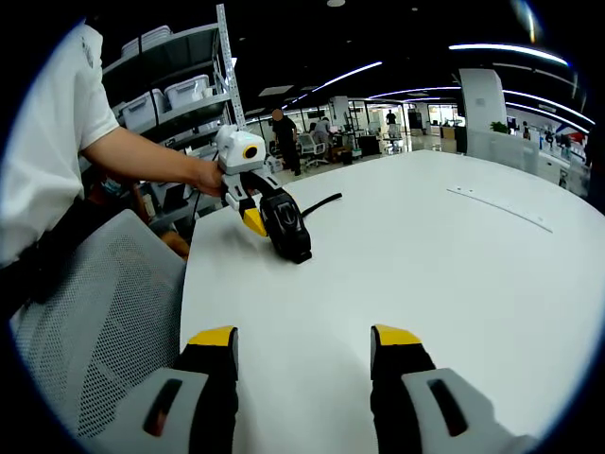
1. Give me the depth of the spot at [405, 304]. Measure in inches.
Around 6.7 inches
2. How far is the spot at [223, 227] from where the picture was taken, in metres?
Around 0.453 metres
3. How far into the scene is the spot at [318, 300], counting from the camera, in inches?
Around 8.0 inches
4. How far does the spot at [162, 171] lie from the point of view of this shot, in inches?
Around 12.0 inches
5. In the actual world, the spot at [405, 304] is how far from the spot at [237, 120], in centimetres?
Around 107.9 centimetres
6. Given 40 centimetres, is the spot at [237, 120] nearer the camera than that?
No
